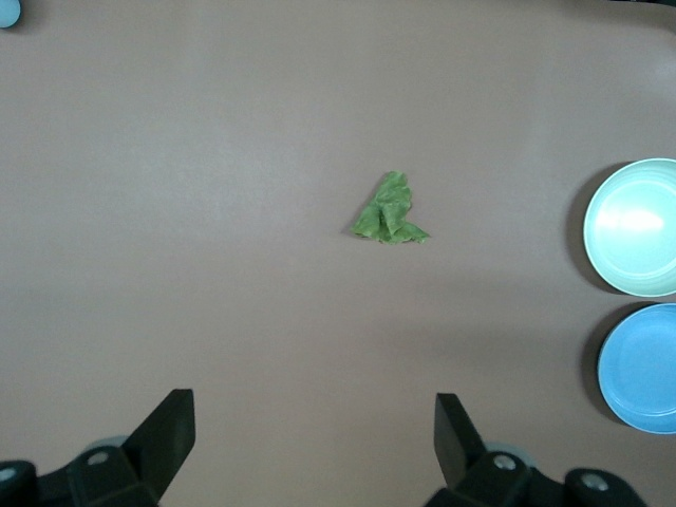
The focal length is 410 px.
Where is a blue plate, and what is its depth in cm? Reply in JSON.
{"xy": [637, 359], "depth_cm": 60.8}
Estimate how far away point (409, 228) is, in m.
0.600
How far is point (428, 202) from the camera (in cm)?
60.9
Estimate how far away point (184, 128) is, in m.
0.610
